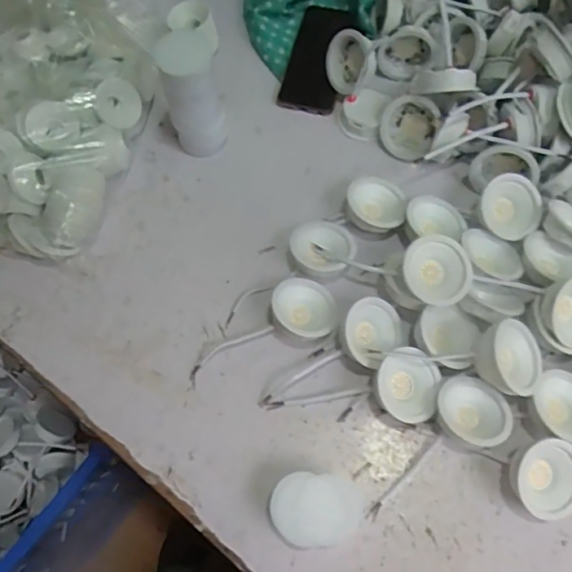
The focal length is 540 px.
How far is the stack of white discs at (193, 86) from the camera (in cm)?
63.2
